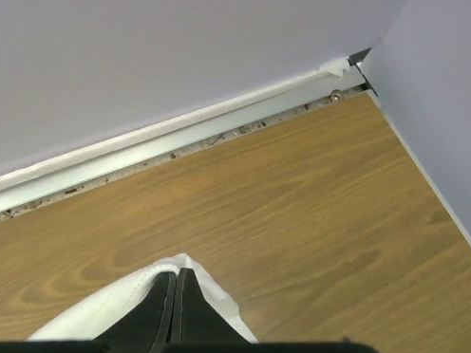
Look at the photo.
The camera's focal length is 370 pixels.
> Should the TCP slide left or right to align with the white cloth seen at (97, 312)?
Left.
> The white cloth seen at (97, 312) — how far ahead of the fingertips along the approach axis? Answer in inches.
Roughly 1.1 in.
